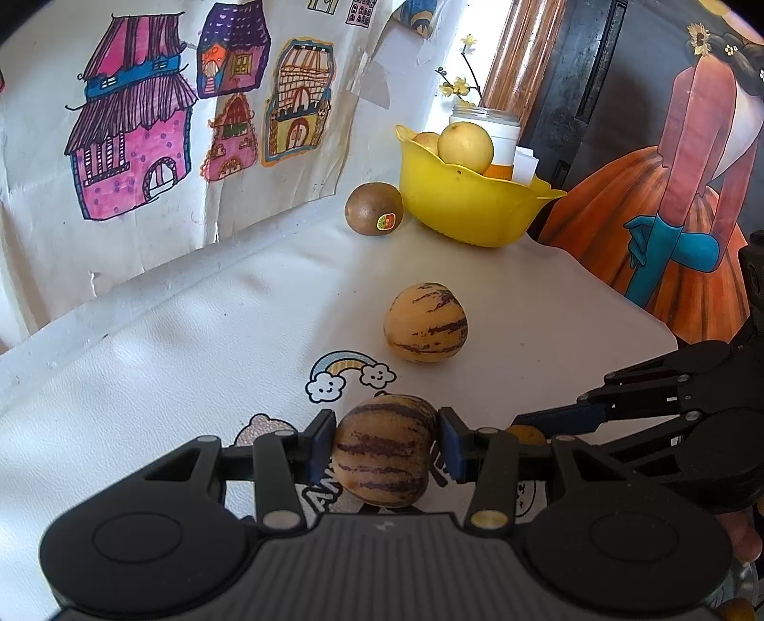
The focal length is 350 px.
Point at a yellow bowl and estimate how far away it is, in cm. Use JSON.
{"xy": [465, 206], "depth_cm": 34.9}
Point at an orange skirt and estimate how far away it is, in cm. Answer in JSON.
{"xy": [683, 292], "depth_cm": 59.1}
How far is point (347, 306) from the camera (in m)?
0.263
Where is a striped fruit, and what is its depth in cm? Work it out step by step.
Position in the image: (425, 322)
Edge pixels: (384, 322), (466, 322)
Size in pixels = 466 - 384 = 82 px
Physical size: about 5.1 cm
Depth = focal length * physical size / size in pixels = 350 * 5.1 / 82 = 21.8 cm
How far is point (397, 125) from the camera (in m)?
0.396
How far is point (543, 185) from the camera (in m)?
0.417
